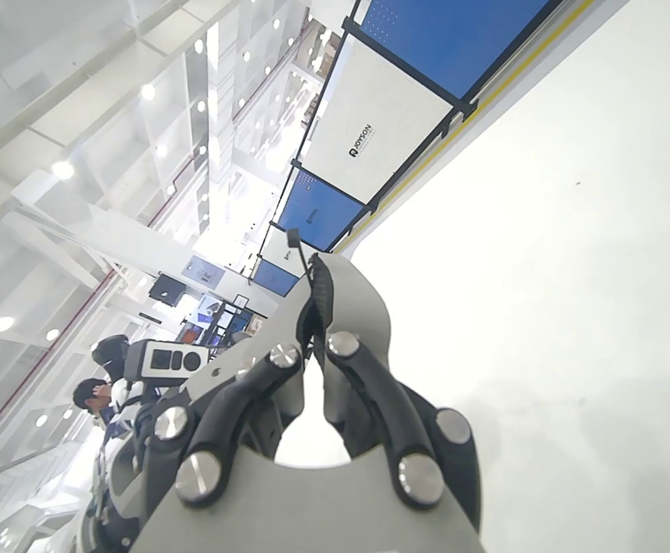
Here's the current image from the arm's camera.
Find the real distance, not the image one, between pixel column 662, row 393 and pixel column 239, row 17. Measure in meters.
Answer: 8.192 meters
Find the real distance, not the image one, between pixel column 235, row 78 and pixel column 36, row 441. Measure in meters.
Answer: 9.246 meters
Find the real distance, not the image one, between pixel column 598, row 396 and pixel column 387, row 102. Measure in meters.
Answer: 2.684 meters
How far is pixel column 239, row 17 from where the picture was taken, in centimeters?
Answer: 590.2 centimeters
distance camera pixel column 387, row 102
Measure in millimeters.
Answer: 2387 millimeters
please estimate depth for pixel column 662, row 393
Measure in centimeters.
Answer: 14.4 centimeters
